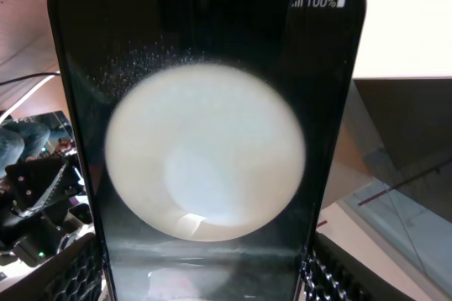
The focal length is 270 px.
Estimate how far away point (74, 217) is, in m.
0.40
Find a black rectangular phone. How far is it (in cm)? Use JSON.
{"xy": [285, 40], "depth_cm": 6.4}
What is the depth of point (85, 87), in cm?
7.0
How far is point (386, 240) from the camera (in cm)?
258.1
